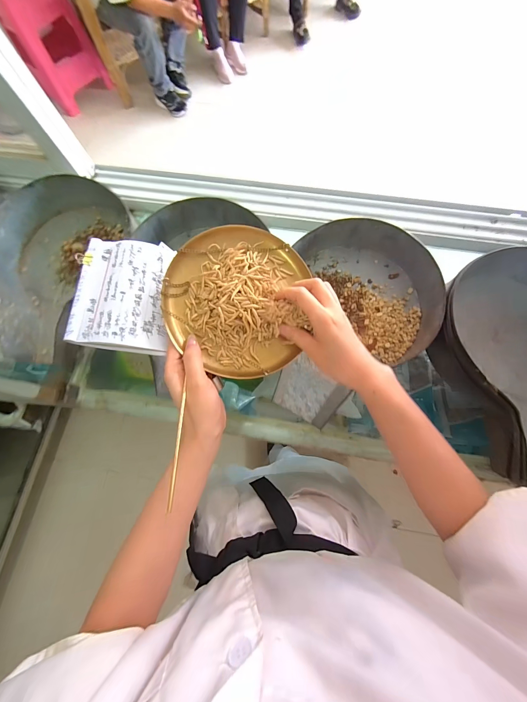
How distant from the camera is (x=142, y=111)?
1.868 metres

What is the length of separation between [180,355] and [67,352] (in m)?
0.309

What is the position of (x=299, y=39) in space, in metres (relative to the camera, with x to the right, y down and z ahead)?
(0.255, -2.179, 1.931)

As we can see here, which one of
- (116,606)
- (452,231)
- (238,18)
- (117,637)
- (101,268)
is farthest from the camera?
(238,18)

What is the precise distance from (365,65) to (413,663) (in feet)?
8.521

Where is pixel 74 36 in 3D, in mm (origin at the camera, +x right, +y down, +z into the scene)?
(-1157, -1922, 1686)

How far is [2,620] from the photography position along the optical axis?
3.686 feet

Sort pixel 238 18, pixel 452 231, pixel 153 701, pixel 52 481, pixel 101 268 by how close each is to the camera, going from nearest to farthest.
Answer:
1. pixel 153 701
2. pixel 101 268
3. pixel 452 231
4. pixel 52 481
5. pixel 238 18

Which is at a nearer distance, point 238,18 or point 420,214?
point 420,214

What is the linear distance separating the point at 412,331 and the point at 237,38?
2542mm

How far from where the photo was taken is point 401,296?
20.27 inches

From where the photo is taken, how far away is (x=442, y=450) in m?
0.295

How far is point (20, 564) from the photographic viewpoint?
46.89 inches

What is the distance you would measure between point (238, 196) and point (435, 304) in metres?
0.422

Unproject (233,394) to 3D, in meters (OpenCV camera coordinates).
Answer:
(-0.087, 0.128, 0.814)

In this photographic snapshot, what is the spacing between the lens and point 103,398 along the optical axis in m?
0.494

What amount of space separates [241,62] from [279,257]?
246.3 centimetres

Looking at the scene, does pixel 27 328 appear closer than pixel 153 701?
No

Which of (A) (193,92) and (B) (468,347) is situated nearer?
(B) (468,347)

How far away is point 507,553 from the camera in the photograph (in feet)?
0.719

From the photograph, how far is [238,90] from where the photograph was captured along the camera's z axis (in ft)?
6.389

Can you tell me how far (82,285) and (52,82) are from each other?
2.365 meters

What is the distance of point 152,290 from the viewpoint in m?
0.324
